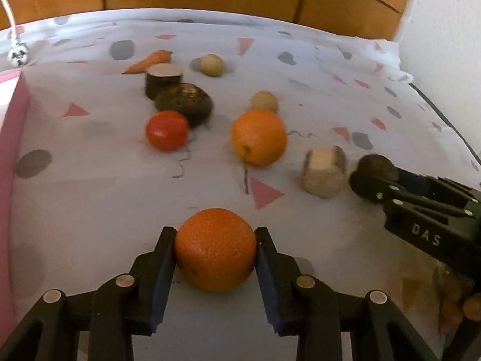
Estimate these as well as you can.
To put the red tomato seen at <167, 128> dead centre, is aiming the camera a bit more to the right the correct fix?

no

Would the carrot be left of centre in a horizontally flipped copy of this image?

no

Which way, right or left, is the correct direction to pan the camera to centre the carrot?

left

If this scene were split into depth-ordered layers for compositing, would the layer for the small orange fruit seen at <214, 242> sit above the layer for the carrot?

yes

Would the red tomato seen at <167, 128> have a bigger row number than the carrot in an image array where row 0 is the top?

yes

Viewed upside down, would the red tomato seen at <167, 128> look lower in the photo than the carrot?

no

